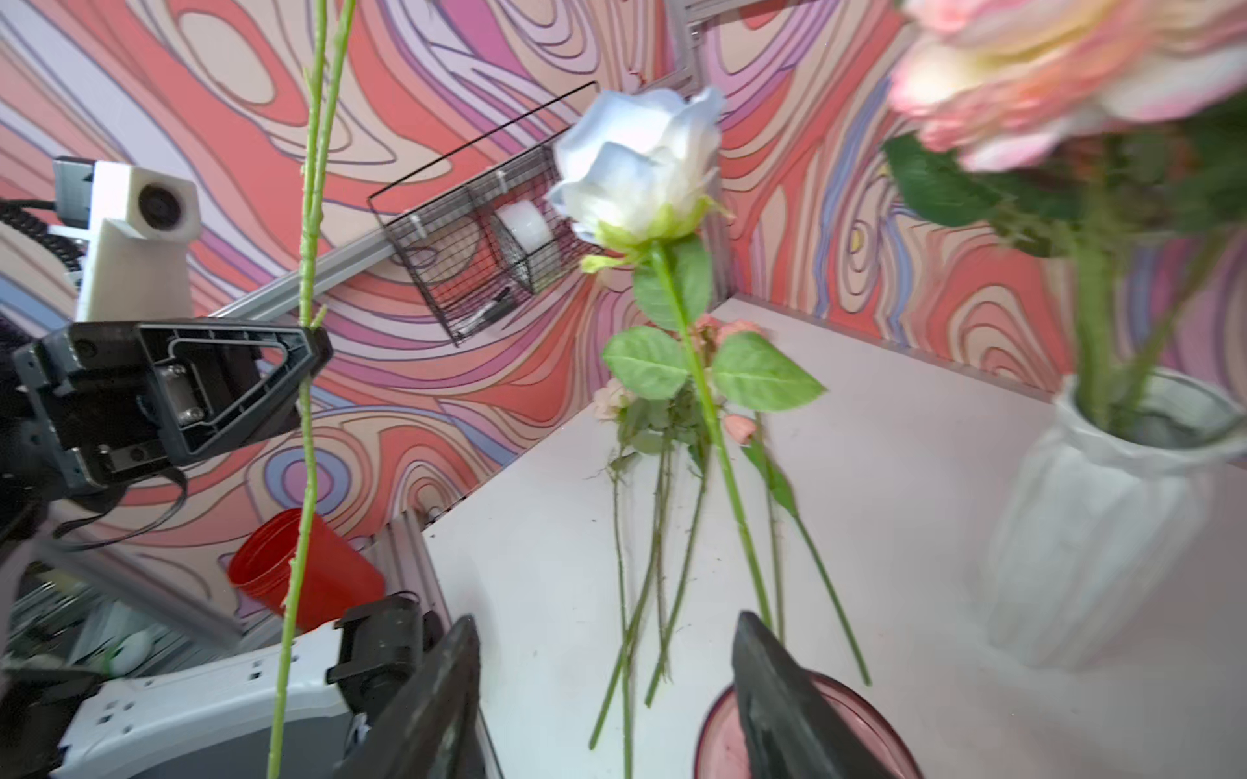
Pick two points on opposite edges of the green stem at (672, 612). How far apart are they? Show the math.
Actual size ≈ 25.3 cm
Edge pixels: (649, 705), (706, 479)
Size in the image = √((706 − 649)² + (705 − 479)²) = 233 px
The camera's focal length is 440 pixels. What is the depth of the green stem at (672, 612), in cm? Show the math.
Distance from the camera = focal length × actual size ÷ size in the image = 440 × 25.3 ÷ 233 = 47.8 cm
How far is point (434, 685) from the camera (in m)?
0.074
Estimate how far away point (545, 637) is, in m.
0.507
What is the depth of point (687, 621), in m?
0.468
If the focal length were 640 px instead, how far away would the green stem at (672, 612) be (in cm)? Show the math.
Distance from the camera = focal length × actual size ÷ size in the image = 640 × 25.3 ÷ 233 = 69.5 cm
